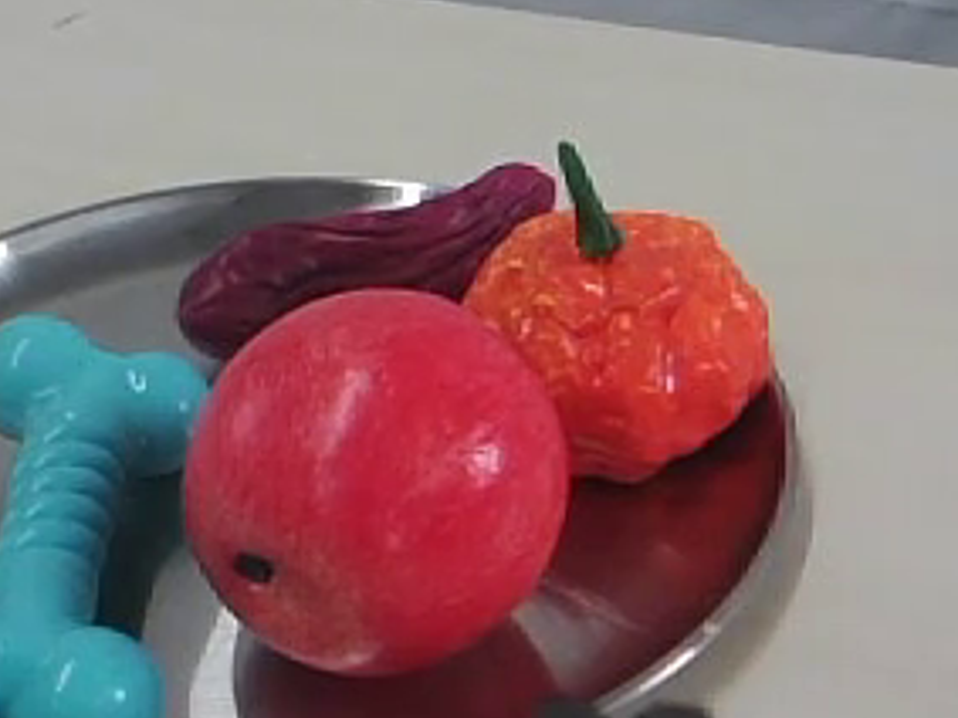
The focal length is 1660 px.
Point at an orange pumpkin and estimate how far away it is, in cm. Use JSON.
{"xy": [621, 330], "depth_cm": 40.6}
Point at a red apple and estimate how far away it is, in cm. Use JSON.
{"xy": [370, 482], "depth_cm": 32.6}
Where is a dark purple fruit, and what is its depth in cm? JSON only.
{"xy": [363, 259], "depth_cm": 47.2}
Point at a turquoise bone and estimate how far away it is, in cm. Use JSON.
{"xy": [42, 560], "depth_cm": 35.9}
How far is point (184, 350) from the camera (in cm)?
46.9
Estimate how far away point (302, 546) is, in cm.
33.0
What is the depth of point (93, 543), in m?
0.376
